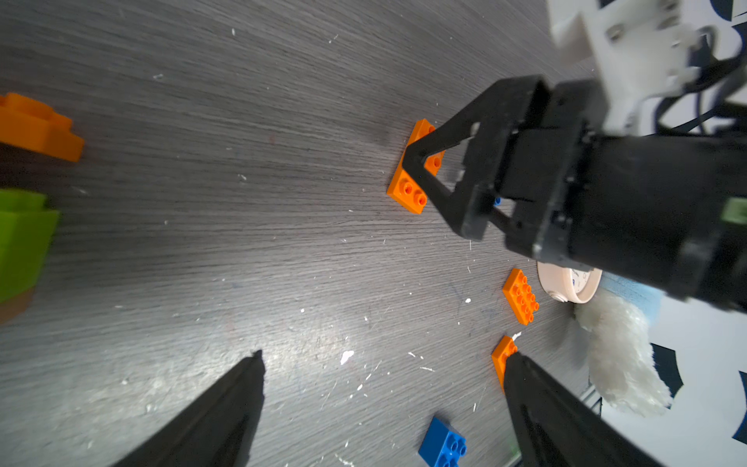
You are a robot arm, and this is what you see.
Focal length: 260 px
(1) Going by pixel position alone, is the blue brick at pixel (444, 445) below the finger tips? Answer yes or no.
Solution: yes
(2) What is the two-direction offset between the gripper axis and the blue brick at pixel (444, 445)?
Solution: right by 6 cm, then down by 17 cm
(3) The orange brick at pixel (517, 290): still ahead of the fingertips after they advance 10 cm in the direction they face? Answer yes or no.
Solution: yes
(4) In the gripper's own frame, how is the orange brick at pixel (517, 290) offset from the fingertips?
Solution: right by 16 cm, then down by 11 cm, then forward by 17 cm
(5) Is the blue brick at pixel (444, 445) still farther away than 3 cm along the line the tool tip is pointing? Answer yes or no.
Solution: yes
